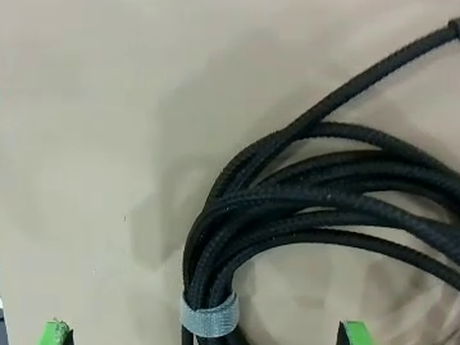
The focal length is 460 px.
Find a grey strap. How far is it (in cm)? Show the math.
Position in the image: (210, 318)
Edge pixels: (181, 320), (238, 314)
Span in pixels = √((238 − 181)² + (320 − 314)²) = 57 px
Physical span ≈ 1.9 cm
Depth = focal length × physical span / span in pixels = 460 × 1.9 / 57 = 15.3 cm
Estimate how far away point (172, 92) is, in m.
0.139
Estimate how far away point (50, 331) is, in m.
0.127
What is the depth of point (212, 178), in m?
0.148
